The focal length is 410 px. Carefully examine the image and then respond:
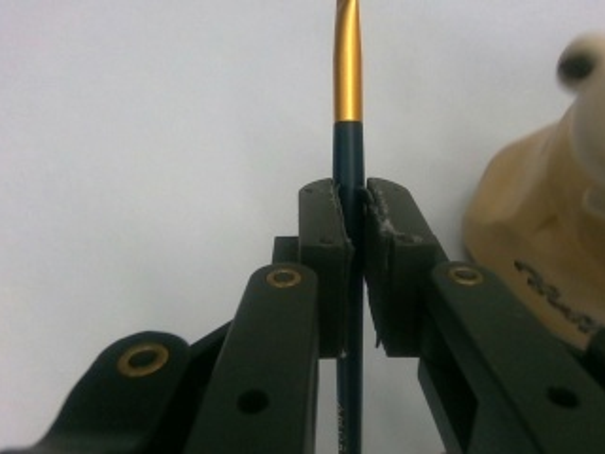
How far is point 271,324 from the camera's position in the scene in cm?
6.2

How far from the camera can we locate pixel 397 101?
17.8cm

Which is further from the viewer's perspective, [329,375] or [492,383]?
[329,375]

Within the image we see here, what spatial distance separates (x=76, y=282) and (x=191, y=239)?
5.0 cm

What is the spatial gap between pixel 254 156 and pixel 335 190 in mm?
92

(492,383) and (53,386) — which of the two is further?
(53,386)

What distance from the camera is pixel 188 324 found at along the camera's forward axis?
16.0 cm

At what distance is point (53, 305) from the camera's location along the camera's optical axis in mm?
169

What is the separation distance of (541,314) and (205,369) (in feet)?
0.357

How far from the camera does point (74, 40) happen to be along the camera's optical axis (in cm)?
20.7

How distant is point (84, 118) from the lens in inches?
7.60

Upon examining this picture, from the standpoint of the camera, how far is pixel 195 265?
0.547 ft

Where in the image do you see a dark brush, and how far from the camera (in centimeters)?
(348,142), 9.3 centimeters

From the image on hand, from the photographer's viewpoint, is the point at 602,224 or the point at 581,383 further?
the point at 602,224

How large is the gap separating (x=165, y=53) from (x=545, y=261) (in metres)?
0.184

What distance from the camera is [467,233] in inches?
5.64

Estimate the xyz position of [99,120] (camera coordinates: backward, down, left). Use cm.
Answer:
(-19.2, -4.9, 9.3)

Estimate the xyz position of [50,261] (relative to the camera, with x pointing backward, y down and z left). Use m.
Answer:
(-0.175, 0.015, 0.105)
